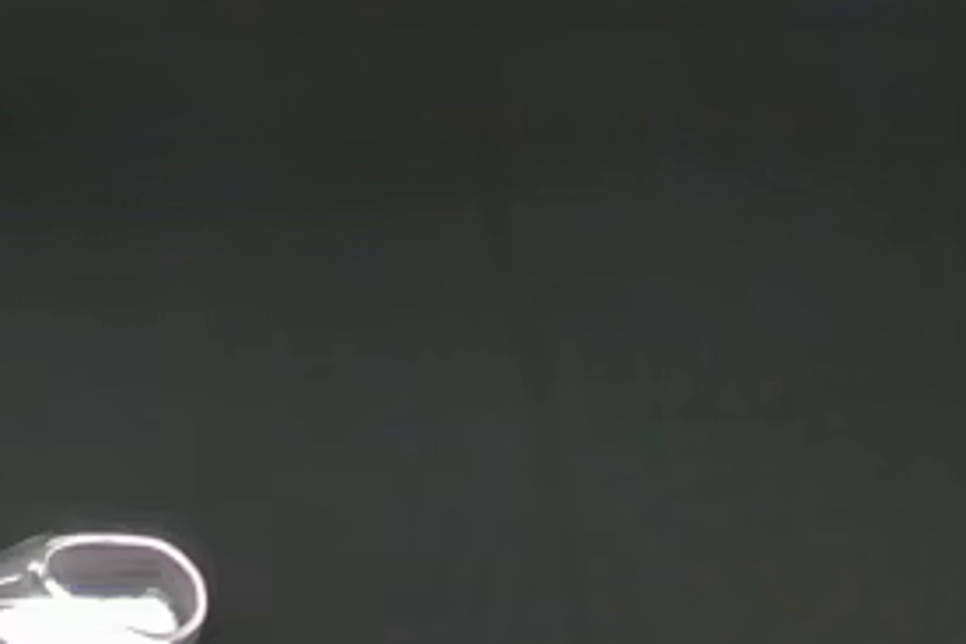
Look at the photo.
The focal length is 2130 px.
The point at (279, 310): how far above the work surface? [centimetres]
Relative to the work surface, the height of the point at (279, 310) is 0.0 centimetres.
